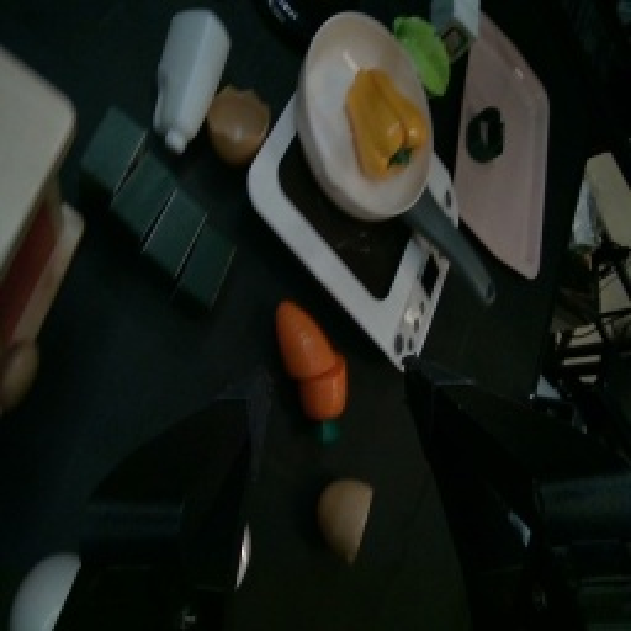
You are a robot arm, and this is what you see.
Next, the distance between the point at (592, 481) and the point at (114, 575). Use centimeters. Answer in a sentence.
I'd say 8.9cm.
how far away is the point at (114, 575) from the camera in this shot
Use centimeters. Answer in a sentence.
The camera is 7.0cm from the point at (114, 575).
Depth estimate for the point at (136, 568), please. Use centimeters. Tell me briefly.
Approximately 7.0cm.
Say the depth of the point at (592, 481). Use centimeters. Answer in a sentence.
The depth is 7.0cm.
